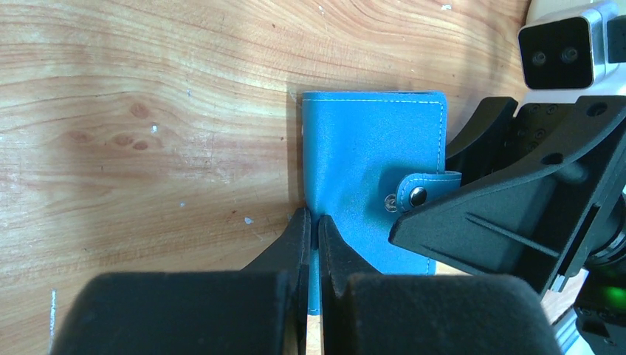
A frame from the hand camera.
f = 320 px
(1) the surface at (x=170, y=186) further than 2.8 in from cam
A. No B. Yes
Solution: B.
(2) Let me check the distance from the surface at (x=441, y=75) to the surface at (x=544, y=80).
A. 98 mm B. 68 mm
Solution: B.
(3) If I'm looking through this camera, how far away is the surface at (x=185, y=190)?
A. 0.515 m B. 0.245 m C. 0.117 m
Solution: C.
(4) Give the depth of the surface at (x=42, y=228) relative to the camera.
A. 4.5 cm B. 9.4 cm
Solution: B.
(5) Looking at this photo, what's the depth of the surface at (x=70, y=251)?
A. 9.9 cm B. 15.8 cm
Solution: A.
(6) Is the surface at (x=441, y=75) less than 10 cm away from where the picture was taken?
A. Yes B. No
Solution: B.
